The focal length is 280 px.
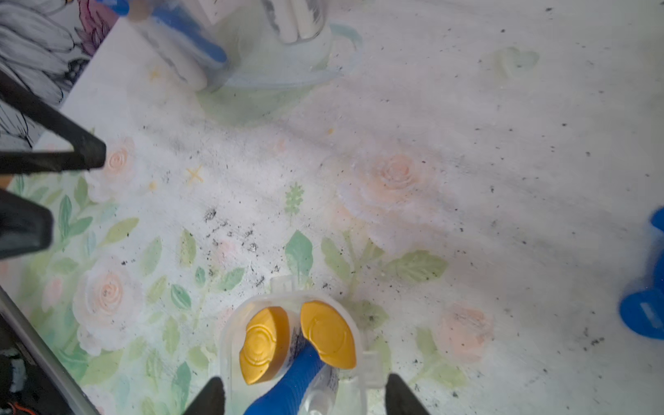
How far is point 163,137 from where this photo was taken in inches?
14.22

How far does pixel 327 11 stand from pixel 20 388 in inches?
22.26

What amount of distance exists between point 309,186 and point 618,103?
28.6cm

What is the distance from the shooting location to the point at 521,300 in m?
0.25

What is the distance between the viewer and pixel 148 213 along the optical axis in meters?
0.33

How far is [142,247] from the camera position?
31.8 cm

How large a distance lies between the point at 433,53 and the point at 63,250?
20.51 inches

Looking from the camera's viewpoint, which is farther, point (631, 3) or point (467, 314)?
point (631, 3)

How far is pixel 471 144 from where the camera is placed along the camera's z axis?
292 mm

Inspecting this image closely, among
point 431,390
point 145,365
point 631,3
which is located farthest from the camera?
point 631,3

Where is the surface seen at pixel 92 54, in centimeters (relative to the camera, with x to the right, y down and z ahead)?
(-45.0, -26.7, 49.1)

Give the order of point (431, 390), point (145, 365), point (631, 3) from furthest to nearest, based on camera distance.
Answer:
1. point (631, 3)
2. point (145, 365)
3. point (431, 390)

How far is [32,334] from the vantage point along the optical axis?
30.8 cm

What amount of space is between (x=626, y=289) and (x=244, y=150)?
1.222 feet

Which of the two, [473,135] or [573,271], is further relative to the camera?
[473,135]

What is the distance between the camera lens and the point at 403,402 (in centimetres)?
7.8

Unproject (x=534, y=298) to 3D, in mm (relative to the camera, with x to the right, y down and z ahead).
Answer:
(167, 72, 245)

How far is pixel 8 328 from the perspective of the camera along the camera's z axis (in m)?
0.31

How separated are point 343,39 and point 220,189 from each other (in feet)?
0.74

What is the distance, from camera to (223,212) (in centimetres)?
31.4

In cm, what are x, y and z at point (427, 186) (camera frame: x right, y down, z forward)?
(9.1, -1.8, 28.6)

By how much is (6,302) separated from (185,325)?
11.56 inches

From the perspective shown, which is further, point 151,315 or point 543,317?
point 151,315
